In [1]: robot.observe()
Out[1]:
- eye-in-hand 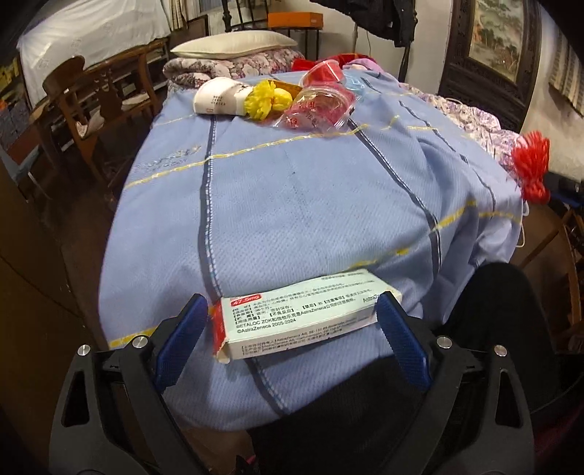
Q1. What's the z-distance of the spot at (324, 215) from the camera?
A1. 155 mm.

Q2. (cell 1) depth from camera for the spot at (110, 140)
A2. 1370 mm.

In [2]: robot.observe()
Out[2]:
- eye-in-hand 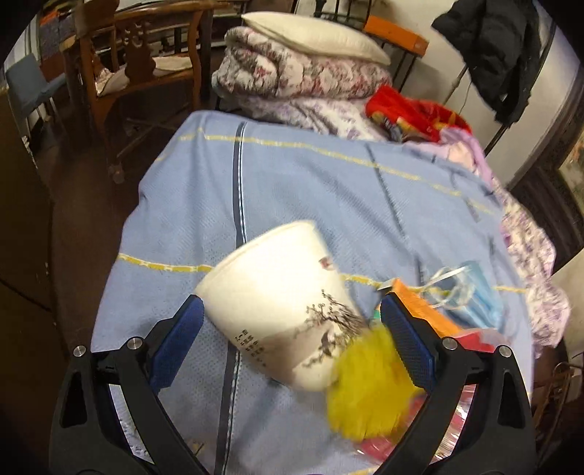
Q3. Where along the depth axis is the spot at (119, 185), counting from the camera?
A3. 748 mm.

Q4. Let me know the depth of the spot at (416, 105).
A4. 744 mm.

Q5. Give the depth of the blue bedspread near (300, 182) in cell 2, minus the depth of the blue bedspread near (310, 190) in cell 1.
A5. 37 mm.

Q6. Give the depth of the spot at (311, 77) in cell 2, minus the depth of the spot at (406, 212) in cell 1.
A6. 485 mm.

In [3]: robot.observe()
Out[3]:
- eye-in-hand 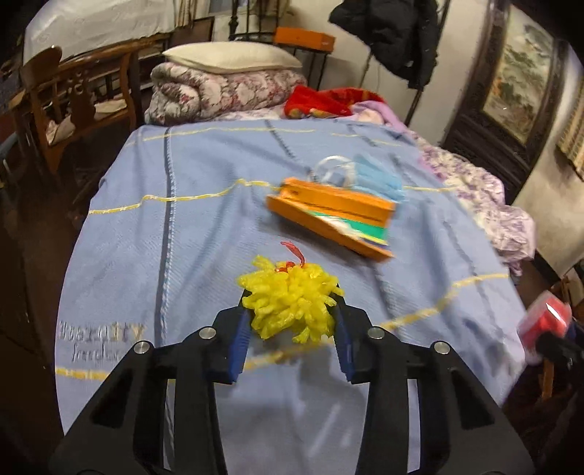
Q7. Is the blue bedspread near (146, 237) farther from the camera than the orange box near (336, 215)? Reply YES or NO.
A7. NO.

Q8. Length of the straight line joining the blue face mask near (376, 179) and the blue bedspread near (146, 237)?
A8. 224 mm.

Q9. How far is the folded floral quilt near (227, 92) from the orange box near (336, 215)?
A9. 802 mm.

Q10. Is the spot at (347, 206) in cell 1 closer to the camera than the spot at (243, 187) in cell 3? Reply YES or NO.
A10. YES.

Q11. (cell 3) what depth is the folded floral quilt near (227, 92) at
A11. 719 mm.

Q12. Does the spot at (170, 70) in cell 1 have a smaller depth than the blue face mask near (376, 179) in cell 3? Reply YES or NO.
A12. NO.

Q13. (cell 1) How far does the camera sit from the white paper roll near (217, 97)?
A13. 245 mm.

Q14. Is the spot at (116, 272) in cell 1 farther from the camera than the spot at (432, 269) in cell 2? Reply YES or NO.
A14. NO.

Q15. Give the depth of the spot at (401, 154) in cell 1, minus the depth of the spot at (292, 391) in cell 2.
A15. 83 mm.

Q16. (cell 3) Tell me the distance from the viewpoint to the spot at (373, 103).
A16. 628 mm.

